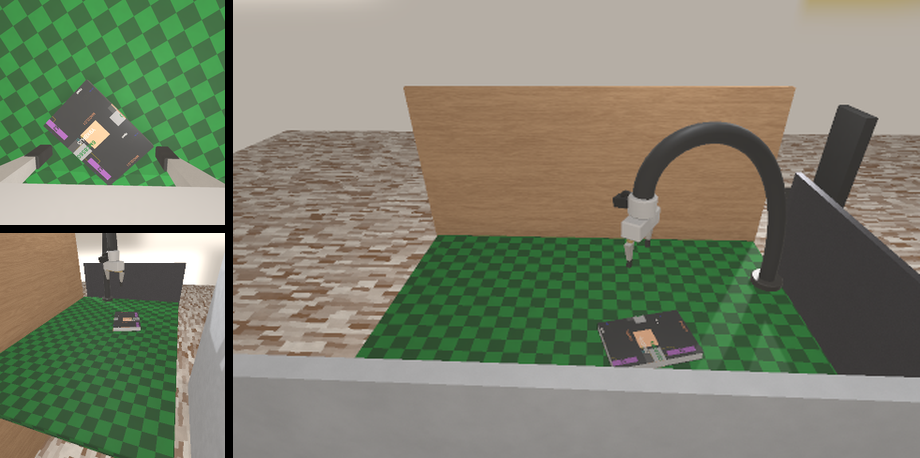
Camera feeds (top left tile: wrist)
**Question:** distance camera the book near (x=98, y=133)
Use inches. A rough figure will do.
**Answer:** 13

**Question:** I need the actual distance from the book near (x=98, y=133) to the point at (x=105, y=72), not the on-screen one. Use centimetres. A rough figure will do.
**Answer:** 15

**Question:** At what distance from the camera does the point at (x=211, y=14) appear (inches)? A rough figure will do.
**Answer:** 12

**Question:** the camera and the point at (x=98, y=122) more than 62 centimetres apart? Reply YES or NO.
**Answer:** NO

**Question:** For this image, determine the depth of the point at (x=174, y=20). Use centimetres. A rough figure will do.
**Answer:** 31

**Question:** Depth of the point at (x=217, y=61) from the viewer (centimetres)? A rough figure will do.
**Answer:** 32

